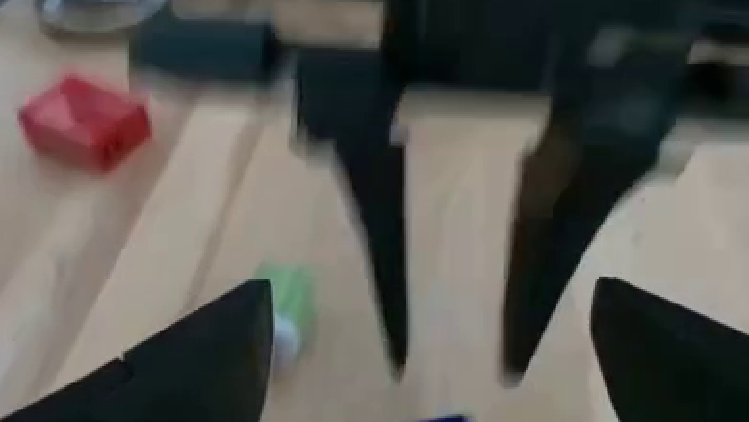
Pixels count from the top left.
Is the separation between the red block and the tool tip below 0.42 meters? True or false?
True.

